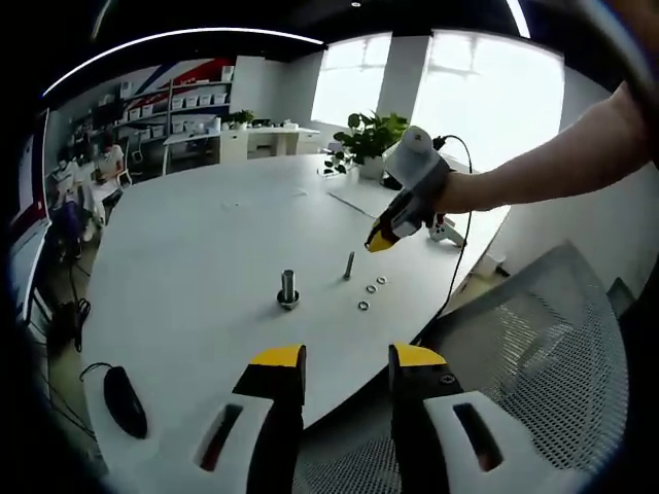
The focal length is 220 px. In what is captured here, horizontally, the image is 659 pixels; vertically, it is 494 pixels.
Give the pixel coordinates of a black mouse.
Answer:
[118, 401]

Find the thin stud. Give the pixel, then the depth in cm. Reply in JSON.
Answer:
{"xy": [349, 265], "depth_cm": 40.5}

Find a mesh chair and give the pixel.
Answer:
[535, 360]

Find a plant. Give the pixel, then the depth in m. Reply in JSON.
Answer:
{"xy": [371, 139], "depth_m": 0.925}

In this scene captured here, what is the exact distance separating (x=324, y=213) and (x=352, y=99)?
3603 mm

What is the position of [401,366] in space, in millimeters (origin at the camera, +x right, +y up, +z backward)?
(25, -52, -86)

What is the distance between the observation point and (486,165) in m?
2.033

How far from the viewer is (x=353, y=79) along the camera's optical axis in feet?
9.913

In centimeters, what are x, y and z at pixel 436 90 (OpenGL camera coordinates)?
(118.2, 207.8, -207.9)

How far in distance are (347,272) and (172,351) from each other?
0.344 metres

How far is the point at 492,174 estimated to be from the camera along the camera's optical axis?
0.222m

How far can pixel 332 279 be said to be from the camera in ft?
1.378

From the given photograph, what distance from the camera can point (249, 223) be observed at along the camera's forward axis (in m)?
0.534

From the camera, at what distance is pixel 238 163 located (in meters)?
1.025

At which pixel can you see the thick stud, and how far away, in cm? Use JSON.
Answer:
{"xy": [288, 288], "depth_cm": 32.1}

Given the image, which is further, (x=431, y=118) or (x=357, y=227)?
(x=431, y=118)

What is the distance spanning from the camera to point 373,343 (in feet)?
1.032

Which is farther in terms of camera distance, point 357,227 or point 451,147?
point 451,147

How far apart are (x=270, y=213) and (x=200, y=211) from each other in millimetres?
229

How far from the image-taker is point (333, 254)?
48.7 centimetres

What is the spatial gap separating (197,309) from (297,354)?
304 millimetres

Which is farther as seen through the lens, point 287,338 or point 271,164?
point 271,164
